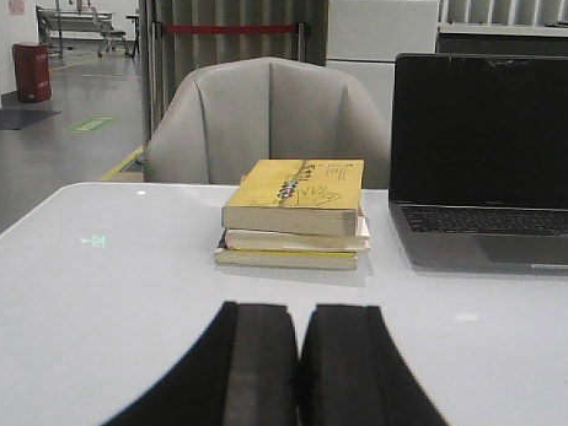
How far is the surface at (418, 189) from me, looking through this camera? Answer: approx. 837 millimeters
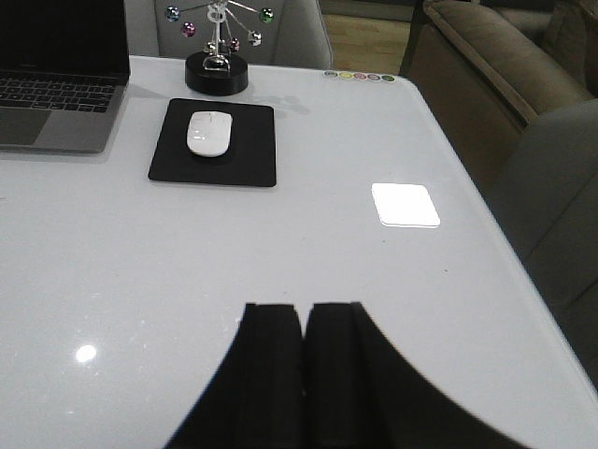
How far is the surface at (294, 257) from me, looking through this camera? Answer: approx. 517 millimeters
